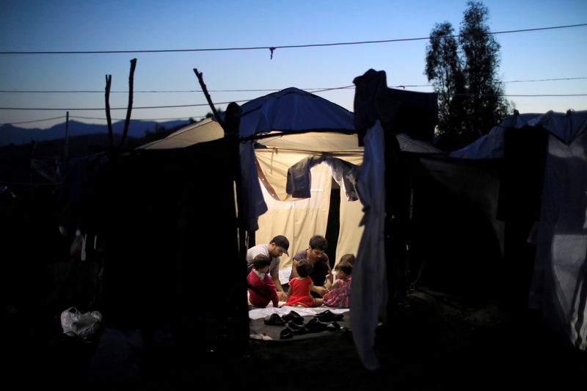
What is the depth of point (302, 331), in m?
5.152
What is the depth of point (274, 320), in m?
5.535
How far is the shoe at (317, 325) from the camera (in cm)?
530.1
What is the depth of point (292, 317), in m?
5.688
